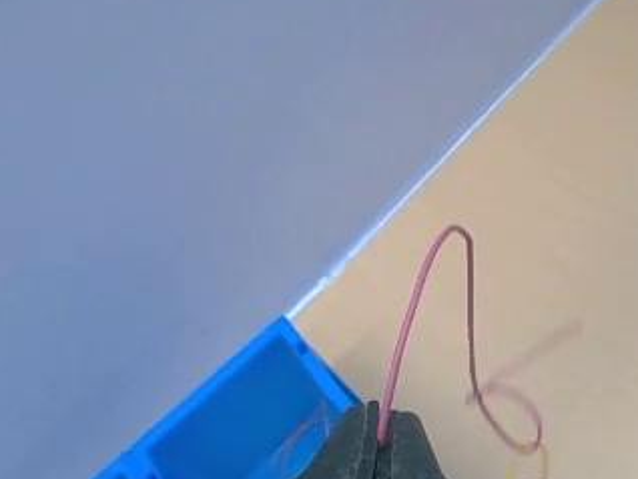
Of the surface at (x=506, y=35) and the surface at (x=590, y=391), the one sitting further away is the surface at (x=506, y=35).
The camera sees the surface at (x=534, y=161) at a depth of 28.3 inches.
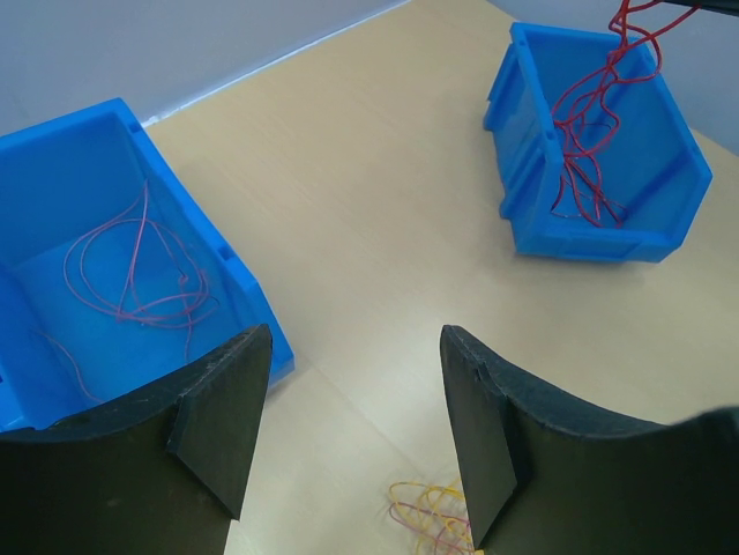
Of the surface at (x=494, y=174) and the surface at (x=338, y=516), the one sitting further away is the surface at (x=494, y=174).
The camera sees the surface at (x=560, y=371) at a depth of 15.9 inches.
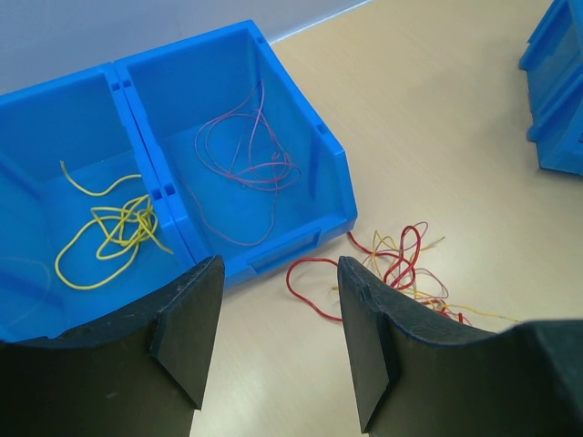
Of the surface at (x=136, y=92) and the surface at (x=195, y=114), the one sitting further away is the surface at (x=195, y=114).
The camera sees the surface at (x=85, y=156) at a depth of 16.1 inches.
